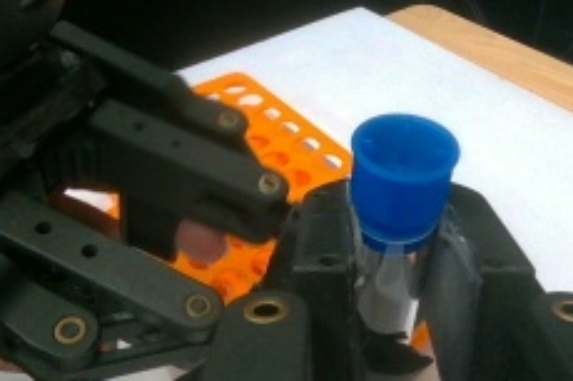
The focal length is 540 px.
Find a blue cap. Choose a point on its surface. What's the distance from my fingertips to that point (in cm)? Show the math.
Where the fingertips would meet: pixel (378, 230), depth ≈ 11.2 cm
Blue cap: pixel (404, 148), depth ≈ 7.3 cm
Ahead = object depth − fingertip depth = 7.3 − 11.2 = -3.9 cm
Right of the fingertips ≈ 0.1 cm
Down from the fingertips ≈ -1.3 cm
Distance = √(ahead² + right² + down²) = √((-3.9)² + 0.1² + (-1.3)²) = 4.1 cm
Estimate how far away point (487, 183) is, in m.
0.371
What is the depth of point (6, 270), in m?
0.094
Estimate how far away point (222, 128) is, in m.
0.140
